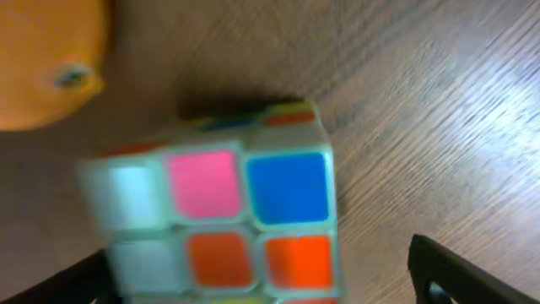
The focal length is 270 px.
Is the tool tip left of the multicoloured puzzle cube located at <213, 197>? No.
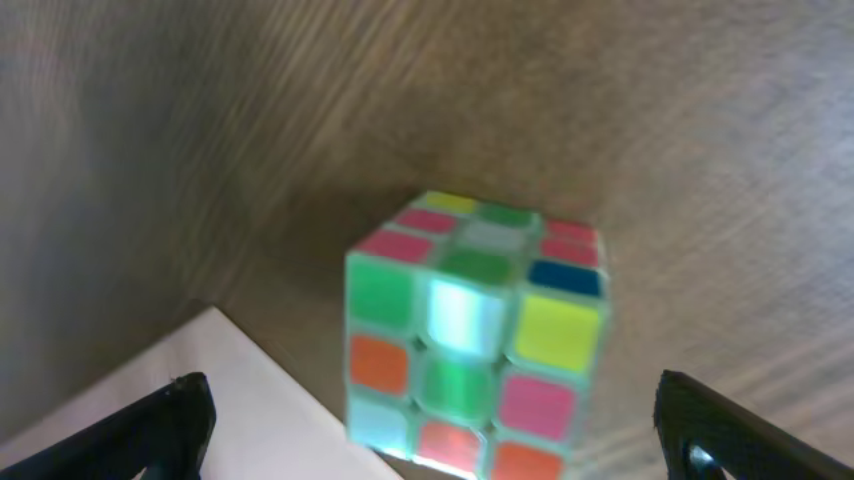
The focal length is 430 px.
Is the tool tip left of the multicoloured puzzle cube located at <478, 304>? Yes.
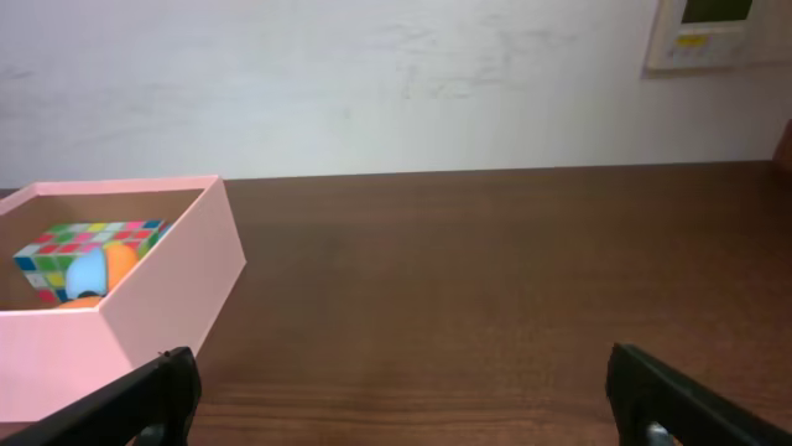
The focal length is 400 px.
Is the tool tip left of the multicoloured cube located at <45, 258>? No.
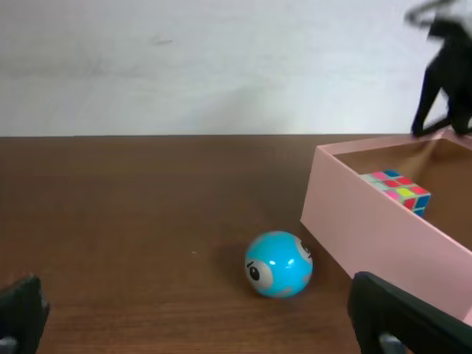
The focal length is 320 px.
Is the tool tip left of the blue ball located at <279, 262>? Yes.
